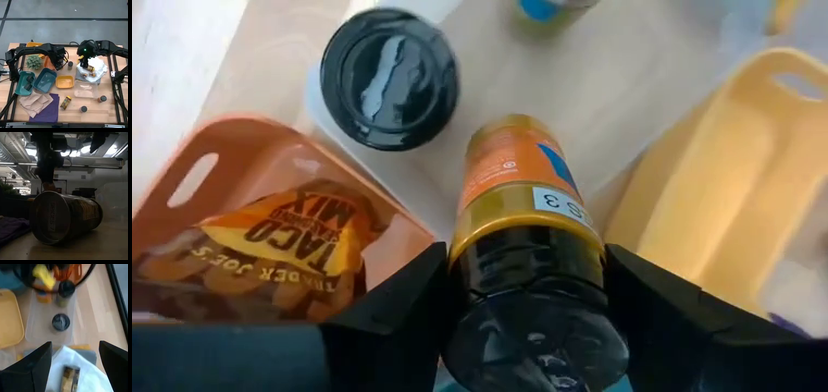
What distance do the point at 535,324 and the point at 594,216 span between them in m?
0.181

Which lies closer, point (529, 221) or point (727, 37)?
point (529, 221)

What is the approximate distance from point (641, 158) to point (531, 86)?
8.8 cm

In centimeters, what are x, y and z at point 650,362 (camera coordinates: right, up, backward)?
(3.7, -3.5, -7.7)

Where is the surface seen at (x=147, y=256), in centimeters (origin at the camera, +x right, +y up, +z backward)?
(-11.1, -1.9, -11.5)

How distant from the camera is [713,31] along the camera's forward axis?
8.90 inches

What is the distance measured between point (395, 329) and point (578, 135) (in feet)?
0.645

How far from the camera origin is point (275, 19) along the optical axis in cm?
19.8

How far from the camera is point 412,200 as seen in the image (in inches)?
8.07

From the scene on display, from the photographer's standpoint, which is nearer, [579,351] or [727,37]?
[579,351]

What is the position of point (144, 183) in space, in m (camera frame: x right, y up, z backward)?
(-0.199, 0.010, -0.205)

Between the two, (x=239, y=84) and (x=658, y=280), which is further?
(x=239, y=84)

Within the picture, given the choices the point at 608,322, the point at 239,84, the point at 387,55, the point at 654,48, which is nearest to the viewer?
the point at 608,322

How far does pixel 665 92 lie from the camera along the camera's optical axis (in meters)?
0.230

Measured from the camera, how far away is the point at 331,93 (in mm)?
113

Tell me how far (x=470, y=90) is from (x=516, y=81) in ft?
0.098

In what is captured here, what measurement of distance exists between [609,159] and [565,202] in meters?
0.156

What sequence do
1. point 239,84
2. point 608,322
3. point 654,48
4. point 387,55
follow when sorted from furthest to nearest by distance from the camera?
point 654,48 > point 239,84 > point 387,55 > point 608,322

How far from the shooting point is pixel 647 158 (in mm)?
234

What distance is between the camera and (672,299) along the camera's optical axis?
70 mm

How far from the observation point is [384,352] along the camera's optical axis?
0.187 ft

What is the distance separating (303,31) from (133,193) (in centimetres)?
13.7

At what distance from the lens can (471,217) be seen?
97 millimetres
